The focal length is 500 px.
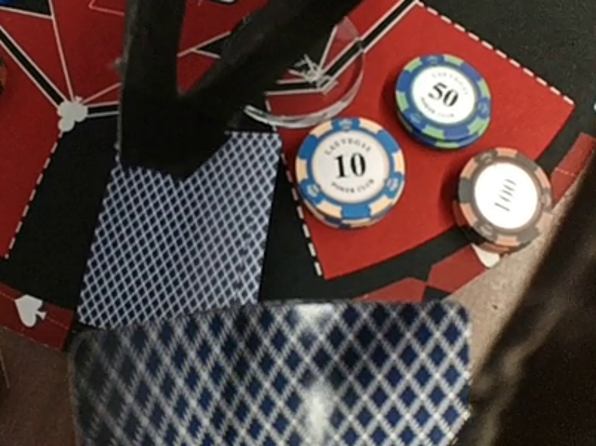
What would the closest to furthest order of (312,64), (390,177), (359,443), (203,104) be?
(359,443) → (203,104) → (390,177) → (312,64)

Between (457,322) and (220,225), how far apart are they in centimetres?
13.0

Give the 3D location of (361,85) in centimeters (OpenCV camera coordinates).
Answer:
(2.6, -5.8, 20.3)

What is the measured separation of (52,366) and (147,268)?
59 mm

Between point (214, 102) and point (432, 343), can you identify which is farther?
point (214, 102)

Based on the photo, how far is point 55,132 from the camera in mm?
205

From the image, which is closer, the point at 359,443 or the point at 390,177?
the point at 359,443

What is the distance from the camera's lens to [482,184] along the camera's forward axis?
0.181 meters

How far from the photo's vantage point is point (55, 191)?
0.648 feet

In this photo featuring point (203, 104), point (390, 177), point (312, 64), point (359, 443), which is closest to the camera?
point (359, 443)

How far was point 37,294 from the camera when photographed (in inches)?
7.37

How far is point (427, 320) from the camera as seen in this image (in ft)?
0.227

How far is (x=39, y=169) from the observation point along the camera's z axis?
0.201 meters

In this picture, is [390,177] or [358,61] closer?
[390,177]

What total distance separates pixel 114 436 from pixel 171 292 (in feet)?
0.422

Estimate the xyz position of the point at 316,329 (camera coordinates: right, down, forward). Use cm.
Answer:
(0.2, 1.4, 6.6)

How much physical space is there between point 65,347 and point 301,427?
15.2 centimetres

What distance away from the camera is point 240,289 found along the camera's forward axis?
180 millimetres

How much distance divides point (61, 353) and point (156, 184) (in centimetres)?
8.0

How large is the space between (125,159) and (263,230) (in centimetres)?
9.7

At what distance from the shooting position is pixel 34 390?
18.0cm

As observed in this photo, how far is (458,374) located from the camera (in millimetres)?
69

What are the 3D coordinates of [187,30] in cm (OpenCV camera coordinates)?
(-5.2, -8.8, 21.5)
